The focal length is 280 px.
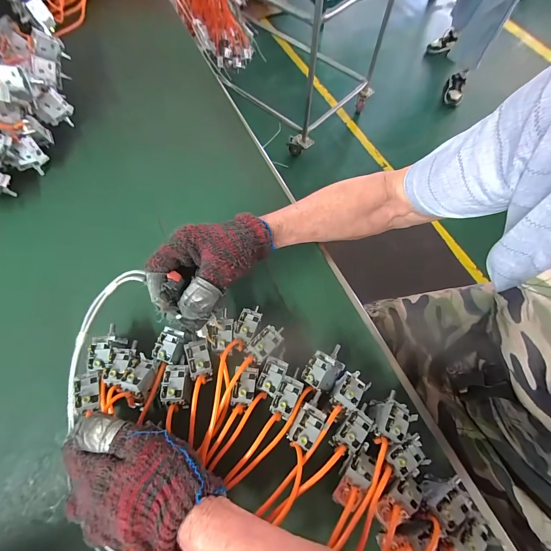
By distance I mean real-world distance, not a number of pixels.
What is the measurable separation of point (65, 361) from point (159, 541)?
281mm

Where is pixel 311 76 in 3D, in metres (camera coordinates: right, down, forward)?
(0.193, -1.058, 1.511)

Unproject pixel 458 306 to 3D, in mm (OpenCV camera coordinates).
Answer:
(273, 47, 424)

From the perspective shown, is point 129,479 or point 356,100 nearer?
point 129,479

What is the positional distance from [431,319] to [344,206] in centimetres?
23.0

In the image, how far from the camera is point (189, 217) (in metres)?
0.567

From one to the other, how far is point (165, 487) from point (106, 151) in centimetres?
54.4

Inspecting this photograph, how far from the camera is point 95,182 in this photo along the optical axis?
1.640 ft

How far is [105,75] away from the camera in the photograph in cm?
54.0

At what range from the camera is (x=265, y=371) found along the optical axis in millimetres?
313

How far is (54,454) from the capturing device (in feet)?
1.051

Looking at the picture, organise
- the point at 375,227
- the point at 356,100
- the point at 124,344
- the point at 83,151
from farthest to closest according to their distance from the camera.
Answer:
the point at 356,100
the point at 83,151
the point at 375,227
the point at 124,344

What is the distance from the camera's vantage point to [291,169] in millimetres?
1363

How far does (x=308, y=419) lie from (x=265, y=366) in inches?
2.73

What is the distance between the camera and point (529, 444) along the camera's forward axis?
0.333 m

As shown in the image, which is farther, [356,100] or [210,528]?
[356,100]

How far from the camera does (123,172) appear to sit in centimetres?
52.7

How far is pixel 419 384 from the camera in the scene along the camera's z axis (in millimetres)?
396

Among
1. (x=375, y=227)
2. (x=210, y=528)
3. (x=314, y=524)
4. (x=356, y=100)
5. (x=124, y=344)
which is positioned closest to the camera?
(x=210, y=528)

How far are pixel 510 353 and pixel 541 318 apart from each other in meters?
0.060

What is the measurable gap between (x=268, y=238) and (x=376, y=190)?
160 millimetres

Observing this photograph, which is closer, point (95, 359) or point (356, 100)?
point (95, 359)

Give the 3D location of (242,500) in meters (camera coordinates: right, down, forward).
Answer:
(-0.036, 0.243, 0.306)
